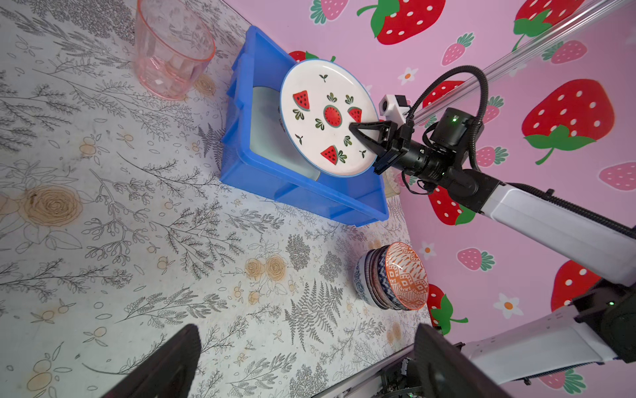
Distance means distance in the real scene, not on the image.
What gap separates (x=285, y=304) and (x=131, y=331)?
0.196 metres

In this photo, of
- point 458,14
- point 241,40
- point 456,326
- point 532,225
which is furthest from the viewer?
point 456,326

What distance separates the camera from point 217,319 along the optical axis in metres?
0.283

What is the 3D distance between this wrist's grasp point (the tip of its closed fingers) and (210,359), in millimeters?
236

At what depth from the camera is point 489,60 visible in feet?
2.446

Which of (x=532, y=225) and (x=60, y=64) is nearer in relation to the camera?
(x=60, y=64)

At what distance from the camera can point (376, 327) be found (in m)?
0.508

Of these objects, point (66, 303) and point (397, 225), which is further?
point (397, 225)

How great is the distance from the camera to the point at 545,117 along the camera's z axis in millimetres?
650

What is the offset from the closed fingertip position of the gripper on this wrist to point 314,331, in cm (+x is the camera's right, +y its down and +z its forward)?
(1.1, 14.6, 28.9)

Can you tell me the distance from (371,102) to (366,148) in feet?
0.335

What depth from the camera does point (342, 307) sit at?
0.447 metres

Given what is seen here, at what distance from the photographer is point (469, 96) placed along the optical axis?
2.630 ft

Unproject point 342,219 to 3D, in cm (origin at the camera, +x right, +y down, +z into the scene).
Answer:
(7.6, 2.3, 50.8)

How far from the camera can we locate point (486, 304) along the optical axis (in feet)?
2.213

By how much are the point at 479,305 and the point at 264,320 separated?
705mm

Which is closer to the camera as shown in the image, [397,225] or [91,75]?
[91,75]

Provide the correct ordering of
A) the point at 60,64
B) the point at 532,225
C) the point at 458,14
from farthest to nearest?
the point at 458,14 > the point at 532,225 > the point at 60,64

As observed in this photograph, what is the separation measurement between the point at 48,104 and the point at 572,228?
66.8 cm

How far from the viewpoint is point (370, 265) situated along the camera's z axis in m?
0.438

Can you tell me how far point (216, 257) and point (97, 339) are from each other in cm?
13.1

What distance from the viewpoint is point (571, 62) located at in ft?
2.068

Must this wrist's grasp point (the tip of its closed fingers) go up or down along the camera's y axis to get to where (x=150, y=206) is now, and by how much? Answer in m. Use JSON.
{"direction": "up", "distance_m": 0.054}

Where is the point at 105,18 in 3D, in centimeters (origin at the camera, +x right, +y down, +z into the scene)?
(-27.4, -24.0, 30.0)

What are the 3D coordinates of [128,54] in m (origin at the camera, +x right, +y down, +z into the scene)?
(-0.248, -0.199, 0.306)

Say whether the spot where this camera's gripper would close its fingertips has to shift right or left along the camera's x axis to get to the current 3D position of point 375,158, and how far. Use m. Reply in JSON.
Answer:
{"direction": "right", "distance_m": 0.130}

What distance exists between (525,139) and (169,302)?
3.160ft
